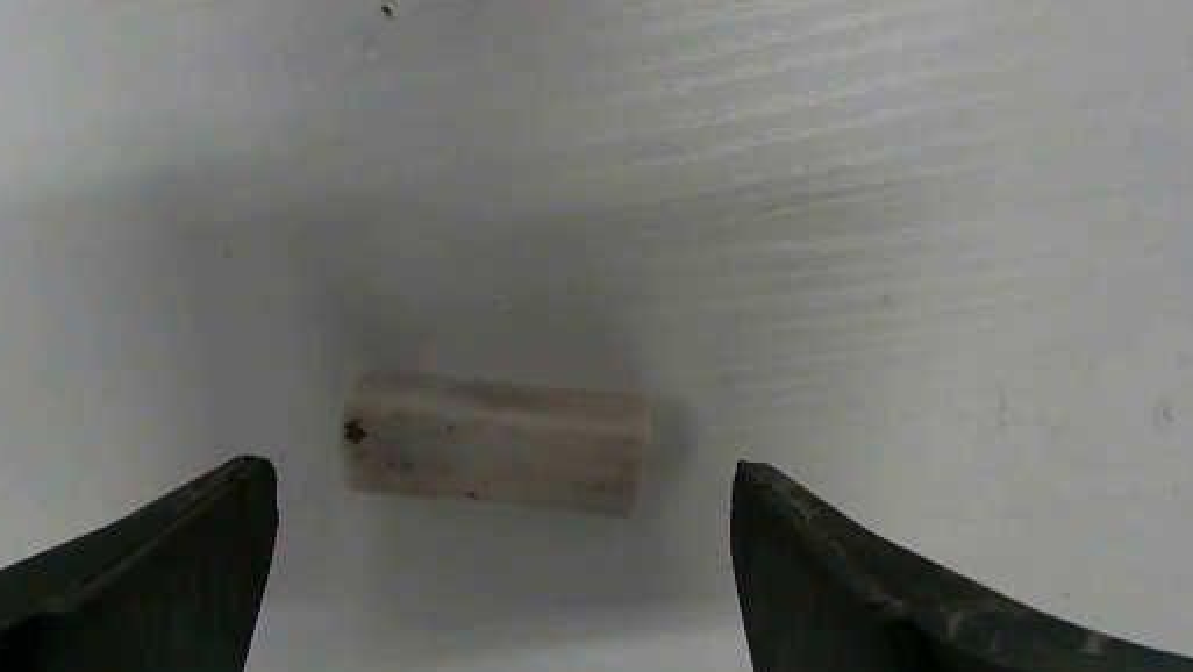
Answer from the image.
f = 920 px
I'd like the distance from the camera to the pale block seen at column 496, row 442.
160 mm
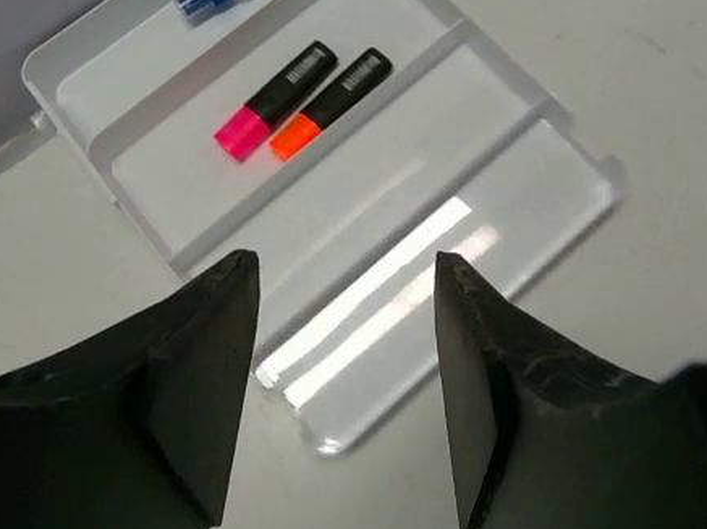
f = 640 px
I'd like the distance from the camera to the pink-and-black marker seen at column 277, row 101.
452 mm
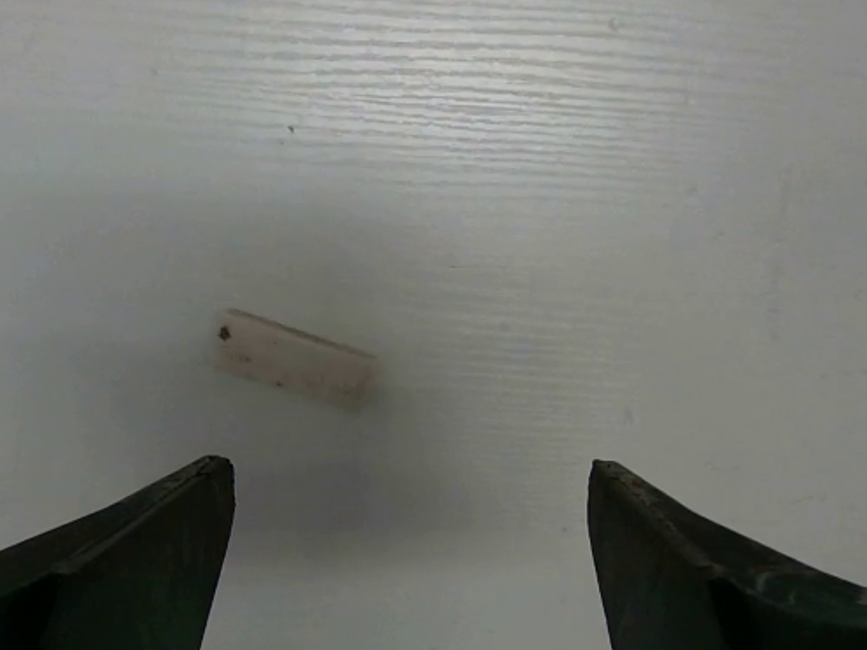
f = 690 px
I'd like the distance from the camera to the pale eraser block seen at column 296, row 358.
227 mm
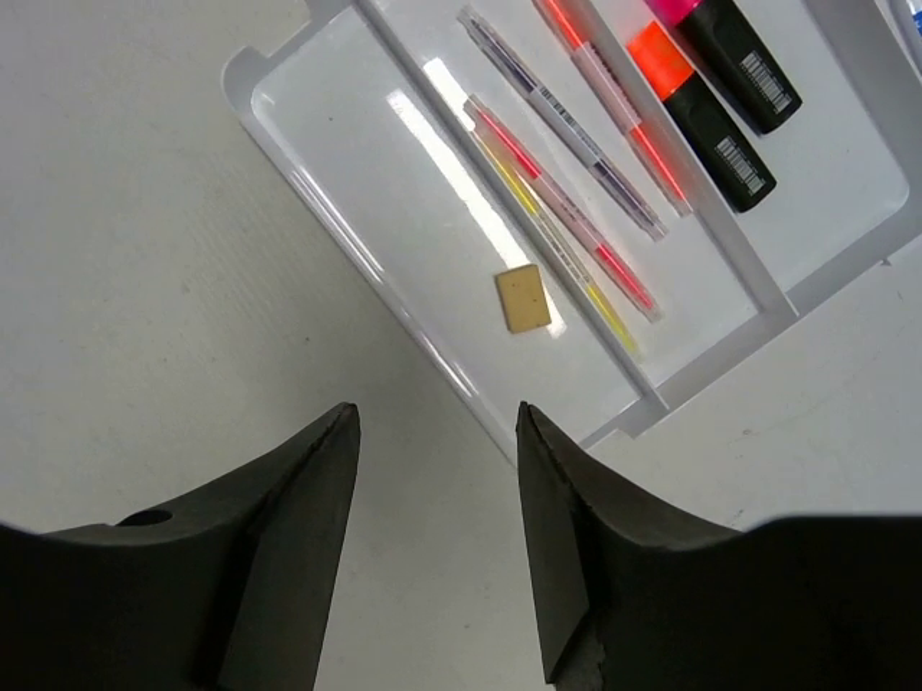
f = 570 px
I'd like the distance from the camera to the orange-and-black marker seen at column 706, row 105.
278 mm
